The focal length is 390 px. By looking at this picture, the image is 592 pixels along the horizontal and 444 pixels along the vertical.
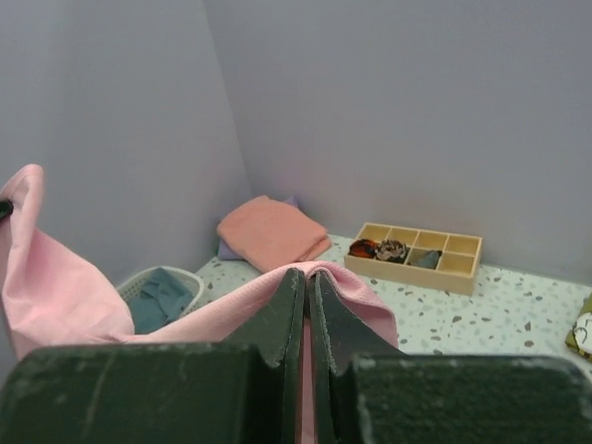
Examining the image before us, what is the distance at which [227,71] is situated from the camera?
1.13 metres

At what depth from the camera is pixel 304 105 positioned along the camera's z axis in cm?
103.8

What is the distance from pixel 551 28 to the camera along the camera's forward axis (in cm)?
66.2

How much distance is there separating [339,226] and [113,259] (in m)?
0.63

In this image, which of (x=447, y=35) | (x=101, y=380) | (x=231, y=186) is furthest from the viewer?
(x=231, y=186)

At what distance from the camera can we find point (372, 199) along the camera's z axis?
1072 mm

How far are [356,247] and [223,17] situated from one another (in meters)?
0.70

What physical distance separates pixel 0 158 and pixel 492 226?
1.05 metres

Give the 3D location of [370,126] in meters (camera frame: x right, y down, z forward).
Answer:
(0.183, -0.234, 0.963)

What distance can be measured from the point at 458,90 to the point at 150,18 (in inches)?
28.70

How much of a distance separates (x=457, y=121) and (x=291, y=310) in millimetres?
853

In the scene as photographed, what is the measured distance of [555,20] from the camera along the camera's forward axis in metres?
0.65

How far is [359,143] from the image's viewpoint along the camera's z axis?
39.59 inches

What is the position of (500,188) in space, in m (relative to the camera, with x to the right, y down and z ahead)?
(0.459, -0.075, 0.857)

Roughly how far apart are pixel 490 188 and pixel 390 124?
0.898 feet

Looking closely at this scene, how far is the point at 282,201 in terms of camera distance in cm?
127.4

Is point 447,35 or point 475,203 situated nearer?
point 447,35

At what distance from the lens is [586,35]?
2.099 ft

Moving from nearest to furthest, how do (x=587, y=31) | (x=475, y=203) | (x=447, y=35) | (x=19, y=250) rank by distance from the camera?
(x=19, y=250) → (x=587, y=31) → (x=447, y=35) → (x=475, y=203)

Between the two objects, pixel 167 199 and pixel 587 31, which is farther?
pixel 167 199

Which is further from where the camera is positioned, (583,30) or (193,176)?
(193,176)

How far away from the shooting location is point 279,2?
93.0 cm

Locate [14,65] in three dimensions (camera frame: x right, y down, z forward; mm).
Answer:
(-523, -292, 745)
